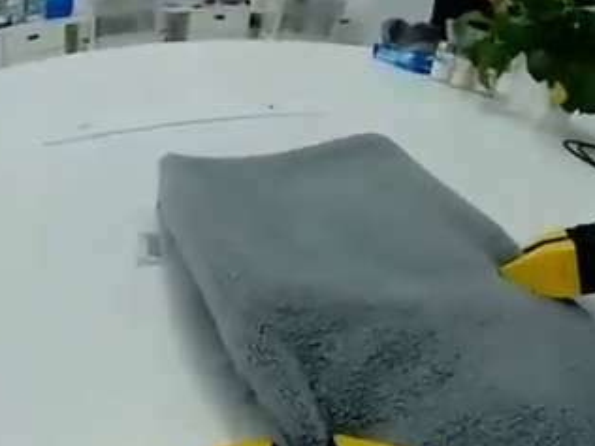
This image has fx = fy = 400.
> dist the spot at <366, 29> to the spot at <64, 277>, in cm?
310
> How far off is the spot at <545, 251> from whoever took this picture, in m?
0.18
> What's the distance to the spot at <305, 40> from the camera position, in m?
2.67
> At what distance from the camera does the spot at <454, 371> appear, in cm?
13
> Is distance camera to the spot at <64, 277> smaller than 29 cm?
yes
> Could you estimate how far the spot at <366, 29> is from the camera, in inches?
110
